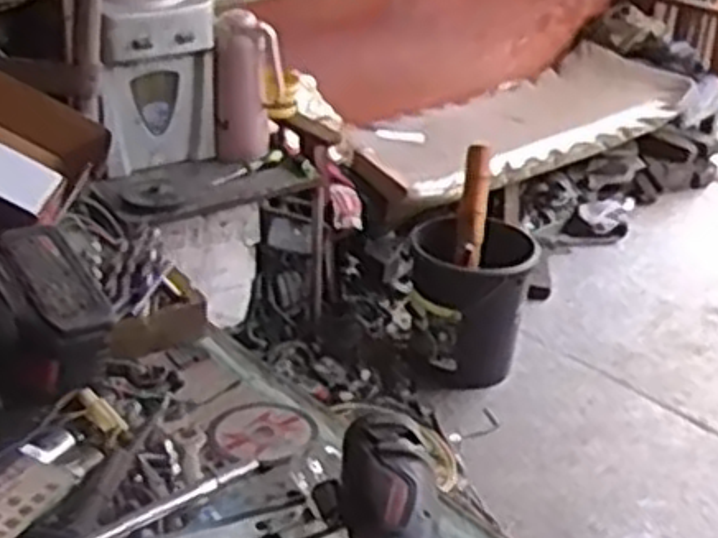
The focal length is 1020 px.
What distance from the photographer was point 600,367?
277.8 cm

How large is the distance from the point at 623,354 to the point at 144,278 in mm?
2207

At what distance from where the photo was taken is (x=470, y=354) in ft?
8.418

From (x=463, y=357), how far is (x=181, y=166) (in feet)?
2.766

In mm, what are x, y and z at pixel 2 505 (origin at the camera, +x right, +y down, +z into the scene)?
(-214, 143, 595)

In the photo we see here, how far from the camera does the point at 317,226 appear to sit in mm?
2440

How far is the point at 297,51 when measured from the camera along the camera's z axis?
292.4 cm

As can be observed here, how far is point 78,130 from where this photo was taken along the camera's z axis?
931 mm

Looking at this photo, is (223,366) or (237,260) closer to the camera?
(223,366)

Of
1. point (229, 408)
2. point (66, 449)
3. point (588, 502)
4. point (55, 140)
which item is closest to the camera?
point (66, 449)

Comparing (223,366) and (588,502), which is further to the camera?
(588,502)

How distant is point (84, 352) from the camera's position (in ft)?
2.218

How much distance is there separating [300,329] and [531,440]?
0.616 m

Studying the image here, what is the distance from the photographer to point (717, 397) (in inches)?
105.14

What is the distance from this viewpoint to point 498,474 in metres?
2.321

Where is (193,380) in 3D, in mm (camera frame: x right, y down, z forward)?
(-126, 85, 766)

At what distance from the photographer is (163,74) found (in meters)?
2.306

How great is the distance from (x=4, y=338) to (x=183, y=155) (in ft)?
5.917

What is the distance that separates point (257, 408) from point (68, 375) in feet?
0.464

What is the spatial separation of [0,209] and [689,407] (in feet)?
7.147

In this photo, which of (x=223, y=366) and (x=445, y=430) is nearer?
(x=223, y=366)

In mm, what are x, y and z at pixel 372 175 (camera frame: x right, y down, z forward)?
(35, -245, 2685)

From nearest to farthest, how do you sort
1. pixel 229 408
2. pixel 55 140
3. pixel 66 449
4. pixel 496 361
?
pixel 66 449 → pixel 229 408 → pixel 55 140 → pixel 496 361
